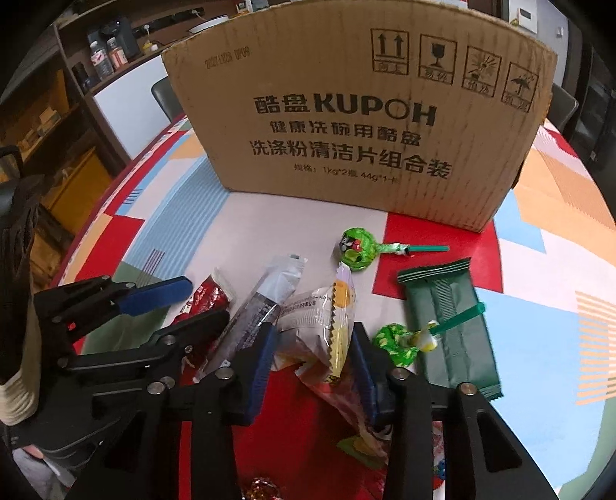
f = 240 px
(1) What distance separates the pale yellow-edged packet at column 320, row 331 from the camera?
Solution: ~3.7 in.
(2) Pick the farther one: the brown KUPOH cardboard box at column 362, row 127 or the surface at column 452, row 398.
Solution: The brown KUPOH cardboard box at column 362, row 127.
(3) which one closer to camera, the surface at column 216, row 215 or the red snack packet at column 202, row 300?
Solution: The red snack packet at column 202, row 300.
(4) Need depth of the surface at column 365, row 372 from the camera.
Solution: ~3.1 in.
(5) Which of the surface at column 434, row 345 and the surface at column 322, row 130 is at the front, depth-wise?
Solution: The surface at column 434, row 345.
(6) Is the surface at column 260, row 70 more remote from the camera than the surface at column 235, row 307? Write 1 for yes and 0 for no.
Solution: 0
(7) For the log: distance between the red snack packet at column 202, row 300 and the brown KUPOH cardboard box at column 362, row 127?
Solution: ~5.5 in.
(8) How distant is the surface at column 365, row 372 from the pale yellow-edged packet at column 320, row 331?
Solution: ~1.0 in.
